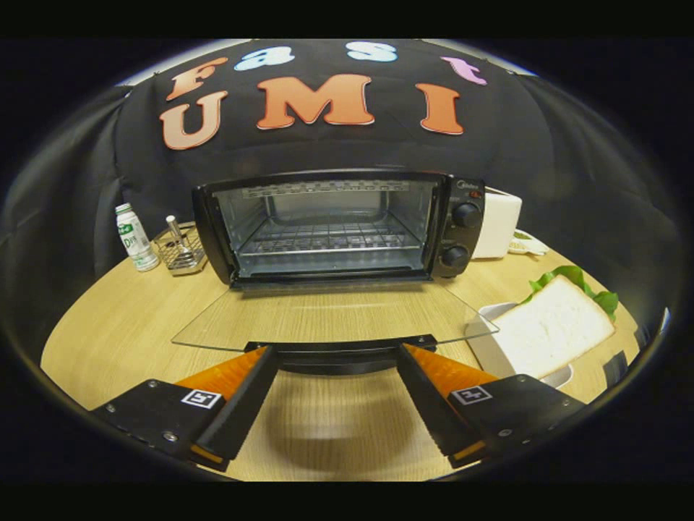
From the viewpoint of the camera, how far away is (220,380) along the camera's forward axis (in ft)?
0.303

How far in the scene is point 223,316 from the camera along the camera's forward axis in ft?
0.968

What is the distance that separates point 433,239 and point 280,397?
11.41 inches

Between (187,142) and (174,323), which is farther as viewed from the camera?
(187,142)

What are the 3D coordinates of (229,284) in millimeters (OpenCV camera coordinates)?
(-185, 41, 339)

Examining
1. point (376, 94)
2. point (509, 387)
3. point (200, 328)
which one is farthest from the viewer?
point (376, 94)

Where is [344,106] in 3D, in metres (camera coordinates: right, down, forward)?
(0.000, -0.572, 0.610)

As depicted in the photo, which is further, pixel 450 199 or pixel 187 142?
pixel 187 142

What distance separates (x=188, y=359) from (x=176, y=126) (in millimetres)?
975

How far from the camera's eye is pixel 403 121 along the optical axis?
2.089 feet

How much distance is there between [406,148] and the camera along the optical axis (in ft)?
2.272

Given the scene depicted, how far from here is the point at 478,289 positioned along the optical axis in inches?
13.65

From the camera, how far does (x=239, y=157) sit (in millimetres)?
709

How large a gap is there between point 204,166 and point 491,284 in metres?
0.987

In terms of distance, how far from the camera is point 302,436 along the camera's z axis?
0.152 metres

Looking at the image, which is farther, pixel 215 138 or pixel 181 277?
pixel 215 138

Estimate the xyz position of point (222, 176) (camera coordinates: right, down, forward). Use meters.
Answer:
(-0.462, -0.370, 0.748)

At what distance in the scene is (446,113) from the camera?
60.2 centimetres

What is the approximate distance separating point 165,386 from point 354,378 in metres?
0.190

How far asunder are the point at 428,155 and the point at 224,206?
68.9 centimetres

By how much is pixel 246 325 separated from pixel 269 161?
26.66 inches

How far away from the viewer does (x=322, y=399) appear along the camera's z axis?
19.3 cm

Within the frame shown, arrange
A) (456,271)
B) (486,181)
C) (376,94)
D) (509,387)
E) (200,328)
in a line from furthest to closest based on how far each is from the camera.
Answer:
(486,181) → (376,94) → (456,271) → (200,328) → (509,387)
